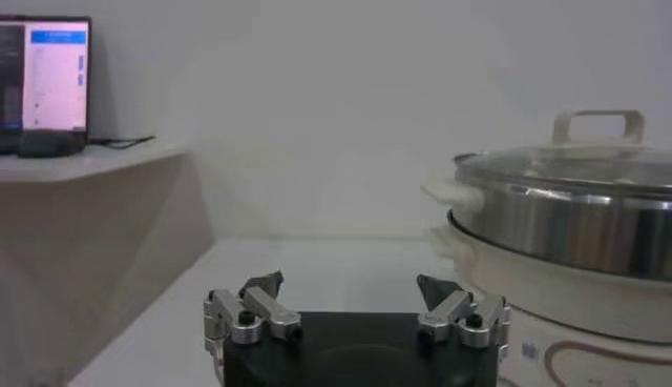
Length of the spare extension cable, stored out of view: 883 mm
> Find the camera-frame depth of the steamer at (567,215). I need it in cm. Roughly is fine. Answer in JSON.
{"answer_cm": 28}
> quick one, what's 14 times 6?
14 times 6 is 84.
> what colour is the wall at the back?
Plain light grey
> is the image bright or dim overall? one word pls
Dim
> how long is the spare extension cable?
883 mm
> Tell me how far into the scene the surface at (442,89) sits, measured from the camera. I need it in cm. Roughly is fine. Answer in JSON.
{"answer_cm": 70}
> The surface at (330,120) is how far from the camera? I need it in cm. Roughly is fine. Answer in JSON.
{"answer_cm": 72}
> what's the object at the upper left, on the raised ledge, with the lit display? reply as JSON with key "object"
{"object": "screen"}
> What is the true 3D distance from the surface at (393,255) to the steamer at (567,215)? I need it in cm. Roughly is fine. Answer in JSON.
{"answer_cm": 42}
